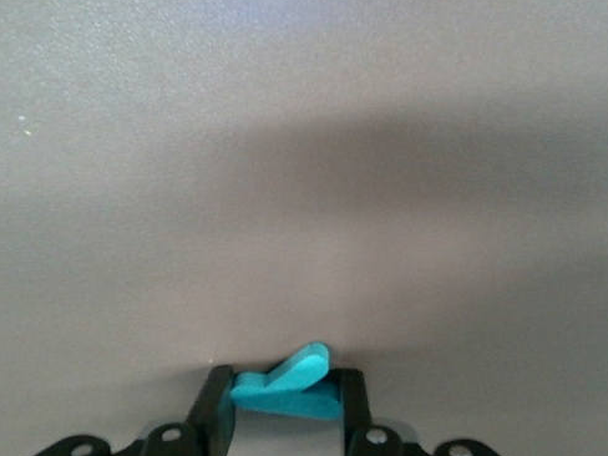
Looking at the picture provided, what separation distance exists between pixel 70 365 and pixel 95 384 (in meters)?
0.010

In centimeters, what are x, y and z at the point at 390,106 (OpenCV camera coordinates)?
(2.4, -3.4, 13.3)

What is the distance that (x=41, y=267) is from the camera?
0.152 m

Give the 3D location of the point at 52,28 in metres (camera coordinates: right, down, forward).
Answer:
(-0.069, -0.055, 0.133)

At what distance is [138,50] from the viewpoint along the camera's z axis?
5.24 inches

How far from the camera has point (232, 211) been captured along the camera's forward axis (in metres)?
0.144

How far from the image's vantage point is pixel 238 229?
0.145m

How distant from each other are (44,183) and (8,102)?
0.96 inches

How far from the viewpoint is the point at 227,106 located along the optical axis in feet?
0.446

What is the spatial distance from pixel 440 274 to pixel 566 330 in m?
0.045

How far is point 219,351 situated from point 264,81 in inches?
3.35

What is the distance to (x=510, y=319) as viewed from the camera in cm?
14.8

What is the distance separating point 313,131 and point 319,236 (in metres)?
0.031

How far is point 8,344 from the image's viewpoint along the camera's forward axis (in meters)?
0.160

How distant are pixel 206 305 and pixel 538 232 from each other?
104 mm

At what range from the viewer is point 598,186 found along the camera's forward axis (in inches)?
5.36

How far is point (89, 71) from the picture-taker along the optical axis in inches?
5.33

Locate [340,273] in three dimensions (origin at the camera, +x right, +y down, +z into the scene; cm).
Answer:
(1.1, 1.4, 14.7)
